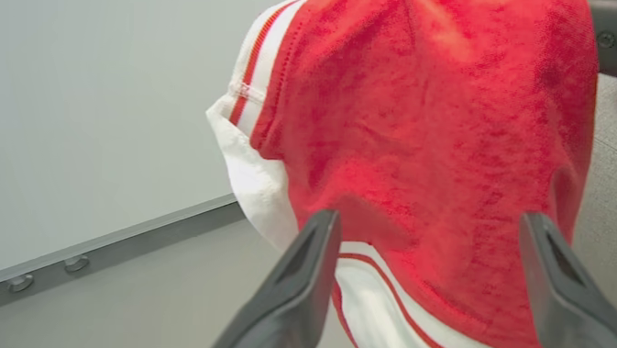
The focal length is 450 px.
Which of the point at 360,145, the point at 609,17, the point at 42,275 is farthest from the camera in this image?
the point at 42,275

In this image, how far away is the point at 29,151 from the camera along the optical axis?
2.403 feet

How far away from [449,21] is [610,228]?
39.5 centimetres

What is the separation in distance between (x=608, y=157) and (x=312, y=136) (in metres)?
0.40

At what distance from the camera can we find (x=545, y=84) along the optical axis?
0.13 meters

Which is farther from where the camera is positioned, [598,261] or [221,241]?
[221,241]

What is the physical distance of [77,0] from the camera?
2.189 feet

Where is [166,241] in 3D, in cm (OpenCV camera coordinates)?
(-26.0, 12.8, 92.2)

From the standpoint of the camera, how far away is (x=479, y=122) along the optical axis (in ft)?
0.46

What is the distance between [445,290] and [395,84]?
77 millimetres

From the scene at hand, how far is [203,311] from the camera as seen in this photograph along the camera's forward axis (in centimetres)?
76.4

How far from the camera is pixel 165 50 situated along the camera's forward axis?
2.407 feet

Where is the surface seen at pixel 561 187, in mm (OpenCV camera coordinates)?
(84, 4, 138)

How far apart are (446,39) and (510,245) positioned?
73 millimetres

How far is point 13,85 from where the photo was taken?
0.69 m

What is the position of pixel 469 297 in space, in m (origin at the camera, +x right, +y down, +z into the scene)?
(0.057, 0.044, 0.151)

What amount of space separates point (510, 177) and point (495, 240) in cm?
2.2

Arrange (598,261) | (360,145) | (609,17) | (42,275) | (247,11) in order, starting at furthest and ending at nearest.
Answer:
(42,275) → (247,11) → (598,261) → (360,145) → (609,17)

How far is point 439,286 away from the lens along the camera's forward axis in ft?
0.51

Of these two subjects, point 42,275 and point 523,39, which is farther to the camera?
point 42,275

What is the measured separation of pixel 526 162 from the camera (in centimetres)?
13.5

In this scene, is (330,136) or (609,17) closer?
(609,17)
